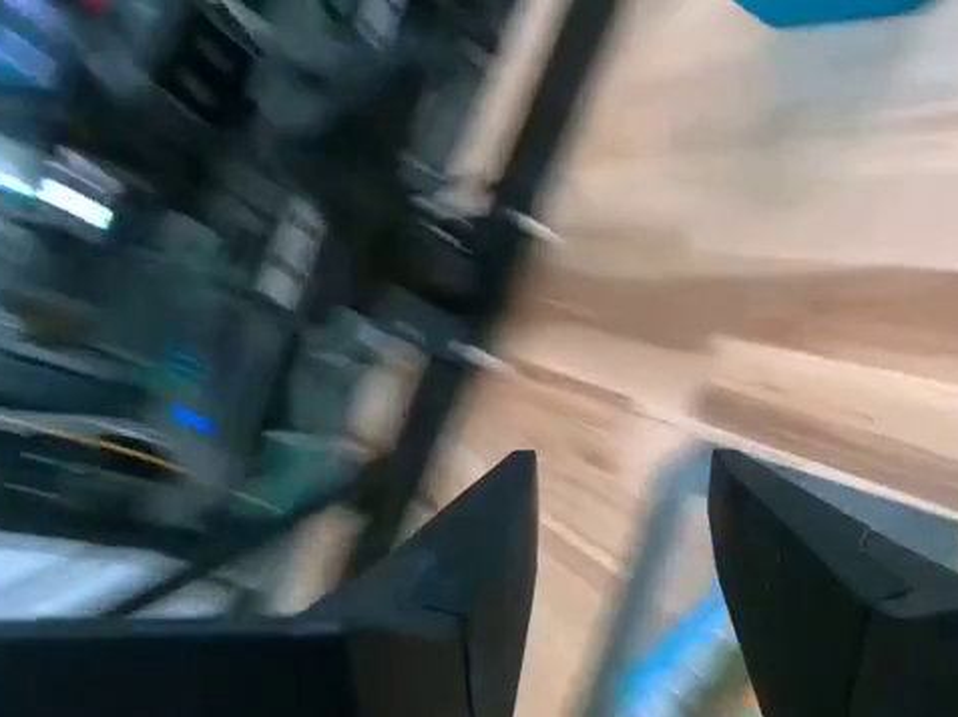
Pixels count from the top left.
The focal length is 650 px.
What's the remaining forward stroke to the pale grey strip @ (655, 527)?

18.6 cm

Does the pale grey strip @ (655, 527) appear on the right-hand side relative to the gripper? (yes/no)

yes

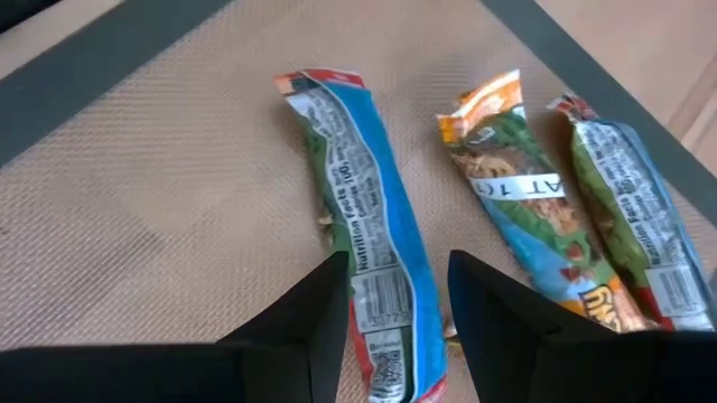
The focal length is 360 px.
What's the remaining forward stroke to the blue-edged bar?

1.2 cm

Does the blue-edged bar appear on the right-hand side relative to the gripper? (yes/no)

no

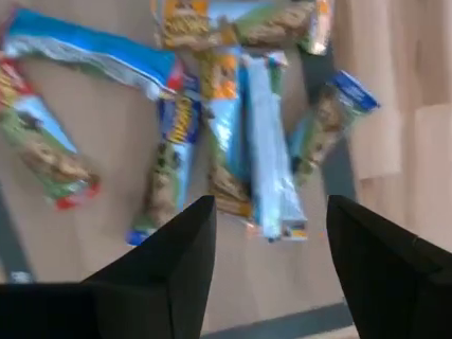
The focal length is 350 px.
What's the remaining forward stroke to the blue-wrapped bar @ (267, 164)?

11.6 cm

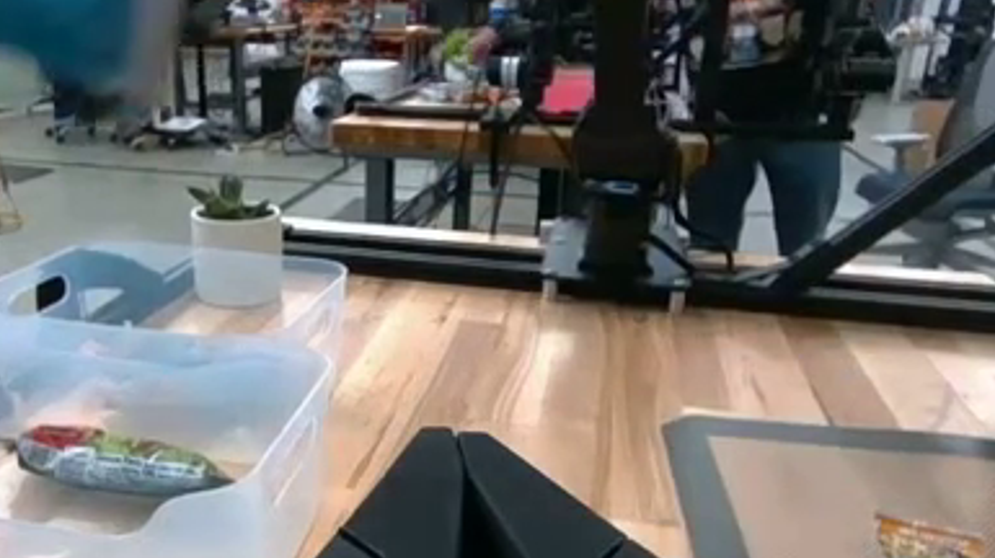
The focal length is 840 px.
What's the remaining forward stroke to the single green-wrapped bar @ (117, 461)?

28.3 cm

